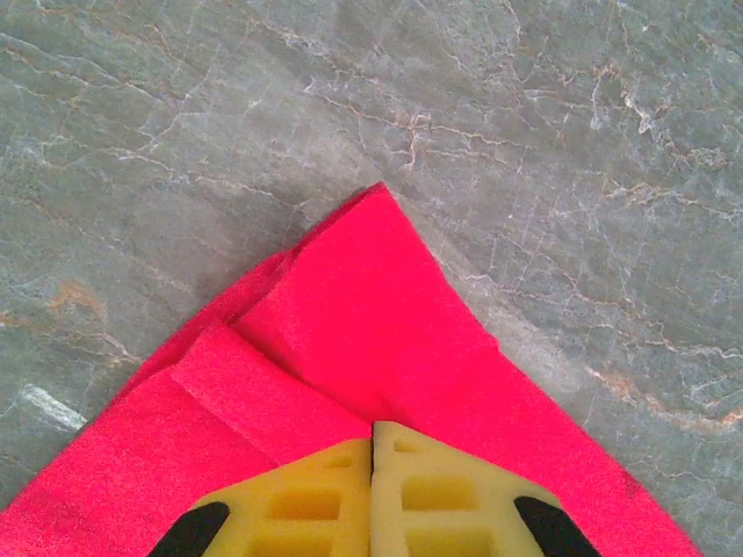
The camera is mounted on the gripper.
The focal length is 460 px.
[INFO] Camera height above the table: 180 mm
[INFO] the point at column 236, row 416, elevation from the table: 17 mm
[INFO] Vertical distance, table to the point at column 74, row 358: 0 mm
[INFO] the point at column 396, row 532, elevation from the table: 131 mm
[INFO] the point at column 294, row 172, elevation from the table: 0 mm
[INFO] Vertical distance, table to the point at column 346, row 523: 126 mm
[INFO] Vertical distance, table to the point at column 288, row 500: 117 mm
